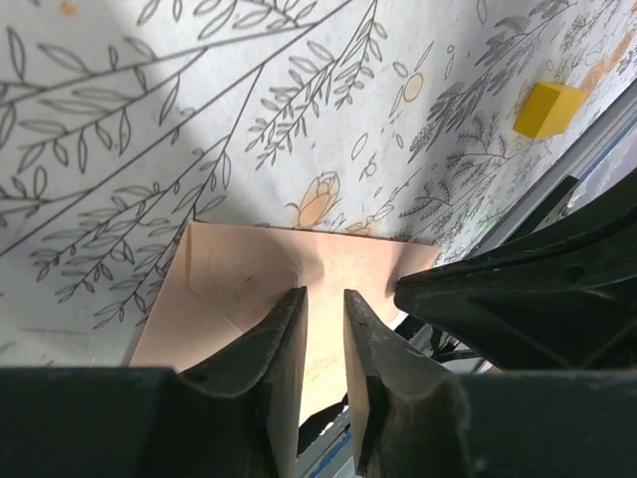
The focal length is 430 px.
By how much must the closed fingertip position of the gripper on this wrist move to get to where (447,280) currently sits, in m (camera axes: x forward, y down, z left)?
(0.037, -0.002, -0.055)

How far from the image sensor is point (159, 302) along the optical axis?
0.348ft

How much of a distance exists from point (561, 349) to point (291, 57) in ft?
0.50

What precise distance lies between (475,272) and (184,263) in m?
0.12

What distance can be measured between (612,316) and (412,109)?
103 millimetres

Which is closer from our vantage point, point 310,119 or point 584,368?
point 310,119

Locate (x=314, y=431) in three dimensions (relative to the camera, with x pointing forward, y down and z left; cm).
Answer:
(27.2, 12.3, 0.3)

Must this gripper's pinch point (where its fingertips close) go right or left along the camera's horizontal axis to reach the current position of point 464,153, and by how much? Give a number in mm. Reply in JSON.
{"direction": "right", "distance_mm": 64}

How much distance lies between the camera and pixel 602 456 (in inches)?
1.15

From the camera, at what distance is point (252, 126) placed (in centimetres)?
9.6

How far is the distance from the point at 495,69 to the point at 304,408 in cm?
18.0

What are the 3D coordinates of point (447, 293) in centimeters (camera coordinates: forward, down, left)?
(18.4, 2.3, -5.6)

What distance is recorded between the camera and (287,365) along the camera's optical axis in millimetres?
96

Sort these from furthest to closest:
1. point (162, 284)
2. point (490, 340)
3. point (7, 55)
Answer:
point (490, 340) > point (162, 284) > point (7, 55)

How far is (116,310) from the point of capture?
0.10m

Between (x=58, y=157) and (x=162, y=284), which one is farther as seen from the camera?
(x=162, y=284)

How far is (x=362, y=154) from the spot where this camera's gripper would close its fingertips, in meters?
0.05

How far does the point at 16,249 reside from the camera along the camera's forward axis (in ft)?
0.24

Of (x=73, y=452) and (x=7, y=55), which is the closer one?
(x=73, y=452)

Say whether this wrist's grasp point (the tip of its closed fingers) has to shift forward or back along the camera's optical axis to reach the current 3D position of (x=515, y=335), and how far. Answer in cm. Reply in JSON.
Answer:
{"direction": "forward", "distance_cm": 2.9}

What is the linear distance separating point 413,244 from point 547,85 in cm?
10.2

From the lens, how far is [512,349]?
183 mm

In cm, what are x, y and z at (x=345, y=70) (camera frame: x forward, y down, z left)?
(10.7, -4.2, -0.7)

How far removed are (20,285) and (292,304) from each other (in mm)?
67

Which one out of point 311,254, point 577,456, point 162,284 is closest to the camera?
point 577,456

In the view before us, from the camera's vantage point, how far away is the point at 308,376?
0.670 ft

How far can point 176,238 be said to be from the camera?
99mm
